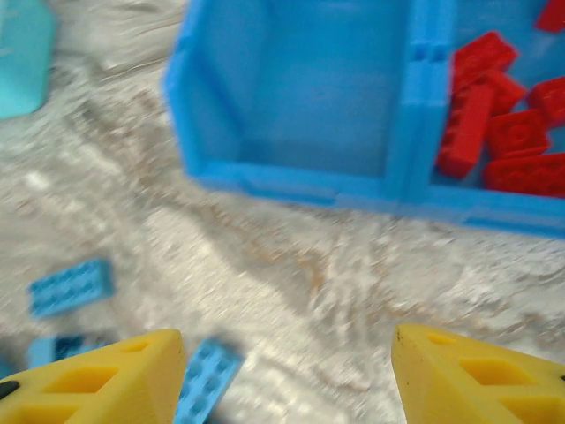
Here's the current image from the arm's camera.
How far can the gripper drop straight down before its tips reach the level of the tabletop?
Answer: Around 17.4 cm.
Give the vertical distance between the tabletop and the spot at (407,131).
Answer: Around 9.8 cm.
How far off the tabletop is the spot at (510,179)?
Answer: Around 1.6 cm.
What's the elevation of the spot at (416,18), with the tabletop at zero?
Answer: Around 11.1 cm.
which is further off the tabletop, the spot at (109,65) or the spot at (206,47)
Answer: The spot at (206,47).
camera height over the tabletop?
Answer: Around 27.2 cm.
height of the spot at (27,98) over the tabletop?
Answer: Around 1.9 cm.
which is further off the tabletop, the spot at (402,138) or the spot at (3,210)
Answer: The spot at (402,138).
